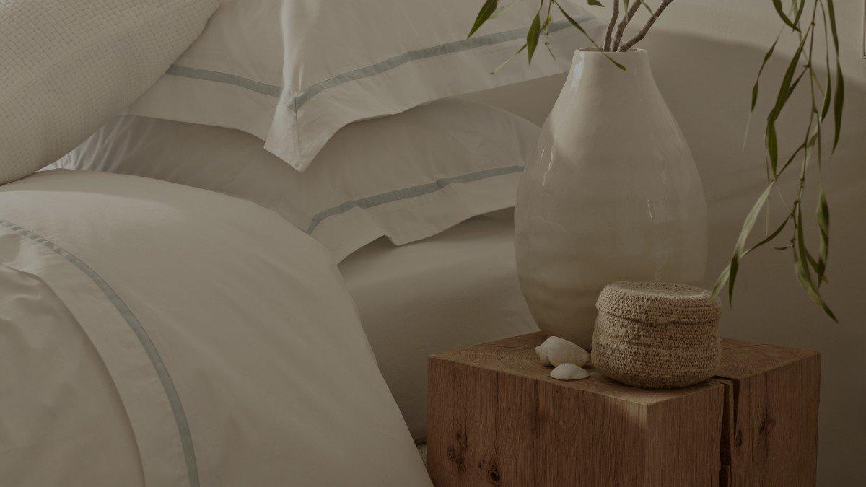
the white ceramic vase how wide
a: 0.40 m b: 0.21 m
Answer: b
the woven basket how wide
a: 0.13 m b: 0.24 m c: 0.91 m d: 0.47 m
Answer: a
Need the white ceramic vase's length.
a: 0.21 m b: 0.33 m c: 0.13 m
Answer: b
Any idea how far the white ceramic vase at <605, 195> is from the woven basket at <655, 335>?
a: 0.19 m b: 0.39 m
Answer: a
